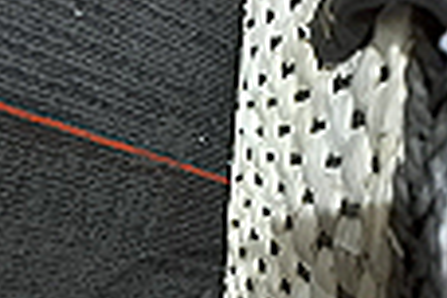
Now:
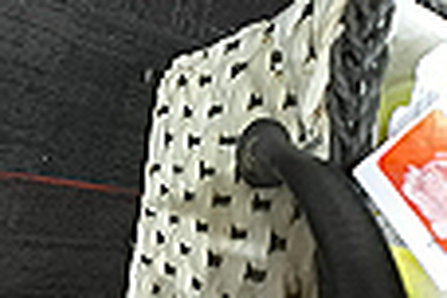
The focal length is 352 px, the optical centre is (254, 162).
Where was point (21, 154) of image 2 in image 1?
[174, 131]
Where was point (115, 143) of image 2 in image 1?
hidden
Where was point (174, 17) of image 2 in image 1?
out of view
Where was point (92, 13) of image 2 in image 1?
out of view
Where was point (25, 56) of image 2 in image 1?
out of view
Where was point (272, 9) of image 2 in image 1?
out of view
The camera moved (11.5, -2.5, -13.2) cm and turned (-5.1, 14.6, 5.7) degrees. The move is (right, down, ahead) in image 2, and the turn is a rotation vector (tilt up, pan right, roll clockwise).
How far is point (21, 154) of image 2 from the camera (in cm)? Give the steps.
In image 1: (174, 131)
Lens distortion: small
With the camera's turn undone = (174, 131) rotated by (5.1, -14.6, -5.7) degrees = (65, 108)
Disparity in y = 108 - 154 = -46 px
Pixels from centre = 108 - 162 = -54 px
Depth = (focal length * move down - pixels from centre * move ahead) / disparity = (352 * (-2.5) - (-54) * (-13.2)) / (-46) = (-880 - 712.8) / (-46) = -1592.8 / (-46) = 34.6 cm
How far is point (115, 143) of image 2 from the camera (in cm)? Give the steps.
In image 1: hidden, so can't triangulate
Depth ≈ 39.0 cm
